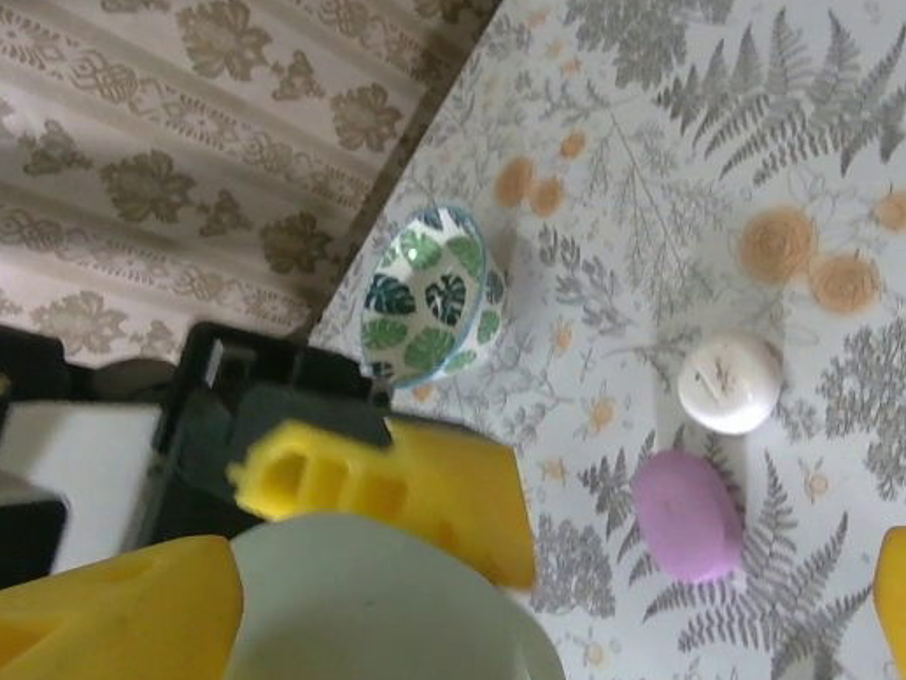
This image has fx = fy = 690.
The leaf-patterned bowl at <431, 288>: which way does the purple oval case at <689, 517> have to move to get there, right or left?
left
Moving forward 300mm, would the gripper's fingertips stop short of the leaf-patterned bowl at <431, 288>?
Yes.
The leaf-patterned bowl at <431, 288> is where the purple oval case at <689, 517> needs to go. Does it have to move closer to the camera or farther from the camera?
farther
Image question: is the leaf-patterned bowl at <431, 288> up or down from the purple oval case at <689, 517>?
up
